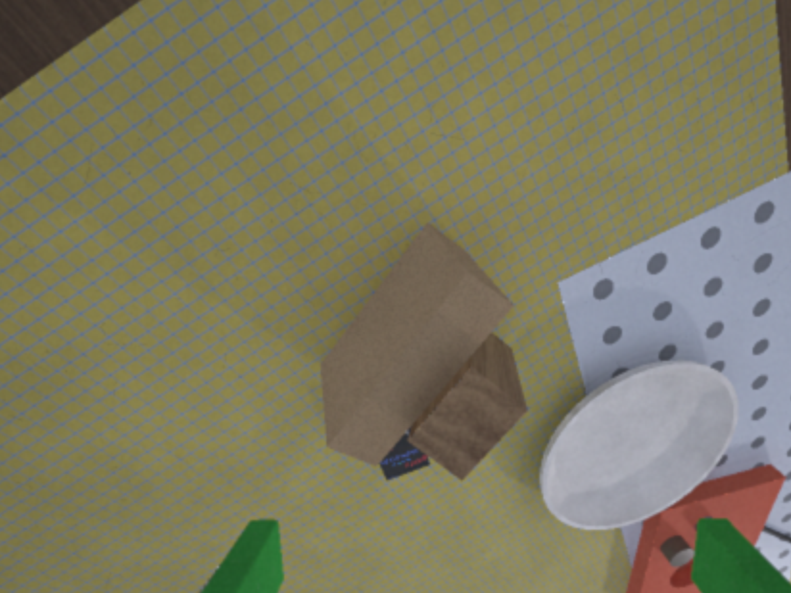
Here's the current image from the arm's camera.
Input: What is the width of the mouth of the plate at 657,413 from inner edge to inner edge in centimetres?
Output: 17 centimeters.
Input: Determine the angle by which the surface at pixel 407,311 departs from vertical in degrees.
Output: 0 deg.
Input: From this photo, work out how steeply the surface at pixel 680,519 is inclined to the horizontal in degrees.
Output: 0 deg.
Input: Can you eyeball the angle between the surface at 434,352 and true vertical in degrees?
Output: 90 deg.
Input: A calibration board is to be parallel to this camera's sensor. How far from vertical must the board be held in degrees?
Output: 64 deg.
